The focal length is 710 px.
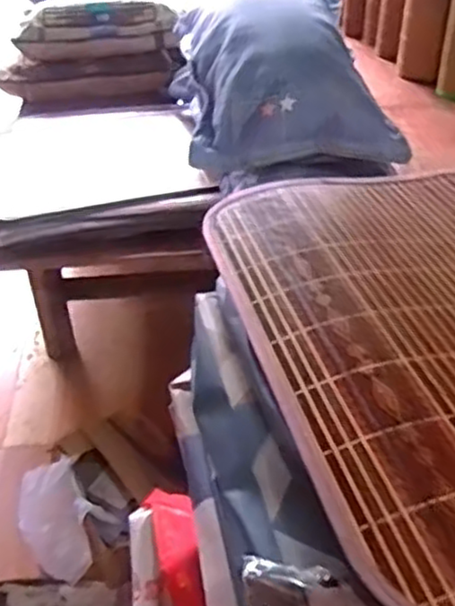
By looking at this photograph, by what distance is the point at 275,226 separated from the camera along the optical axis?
836 mm

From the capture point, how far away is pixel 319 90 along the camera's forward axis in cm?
126.0

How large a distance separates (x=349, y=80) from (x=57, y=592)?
108.4 centimetres

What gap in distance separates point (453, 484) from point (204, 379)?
31.9 cm

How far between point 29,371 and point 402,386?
1.302m

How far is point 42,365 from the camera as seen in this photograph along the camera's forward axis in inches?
65.98

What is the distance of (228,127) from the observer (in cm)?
124.5

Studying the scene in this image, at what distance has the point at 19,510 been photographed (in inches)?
51.96

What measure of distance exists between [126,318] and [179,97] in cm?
60.9

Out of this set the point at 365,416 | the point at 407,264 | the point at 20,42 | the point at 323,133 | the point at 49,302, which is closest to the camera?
the point at 365,416

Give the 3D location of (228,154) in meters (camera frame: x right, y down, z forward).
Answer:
(0.001, -0.267, 1.253)

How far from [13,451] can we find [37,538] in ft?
0.809

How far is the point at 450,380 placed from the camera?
2.034 feet

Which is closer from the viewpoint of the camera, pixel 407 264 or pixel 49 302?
pixel 407 264

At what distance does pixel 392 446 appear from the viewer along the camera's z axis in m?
0.559

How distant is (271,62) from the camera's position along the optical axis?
1.264 meters

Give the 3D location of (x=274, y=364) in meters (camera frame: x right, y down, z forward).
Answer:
(0.043, 0.056, 0.666)

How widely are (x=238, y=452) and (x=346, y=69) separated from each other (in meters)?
0.830

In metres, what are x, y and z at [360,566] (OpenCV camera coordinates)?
(0.089, 0.178, 0.496)

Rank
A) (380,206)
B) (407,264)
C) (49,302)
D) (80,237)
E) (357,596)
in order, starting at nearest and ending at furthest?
1. (357,596)
2. (407,264)
3. (380,206)
4. (80,237)
5. (49,302)

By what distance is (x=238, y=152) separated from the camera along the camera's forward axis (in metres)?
1.255

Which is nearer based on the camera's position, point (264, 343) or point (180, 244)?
point (264, 343)

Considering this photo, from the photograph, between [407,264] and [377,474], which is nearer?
[377,474]
